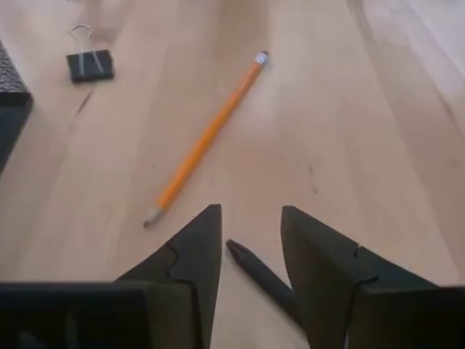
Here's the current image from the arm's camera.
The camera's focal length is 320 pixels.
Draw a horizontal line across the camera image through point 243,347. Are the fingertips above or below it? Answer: above
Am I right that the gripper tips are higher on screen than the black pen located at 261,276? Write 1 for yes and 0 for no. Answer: 1
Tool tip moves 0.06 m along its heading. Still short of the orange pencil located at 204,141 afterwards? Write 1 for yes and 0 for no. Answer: 1
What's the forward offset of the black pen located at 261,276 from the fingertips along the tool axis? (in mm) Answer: 36 mm
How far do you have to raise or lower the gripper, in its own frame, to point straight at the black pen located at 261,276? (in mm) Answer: 50 mm down
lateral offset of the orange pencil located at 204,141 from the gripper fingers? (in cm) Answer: 2.3 cm left
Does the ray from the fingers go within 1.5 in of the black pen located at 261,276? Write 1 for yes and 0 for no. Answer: 0
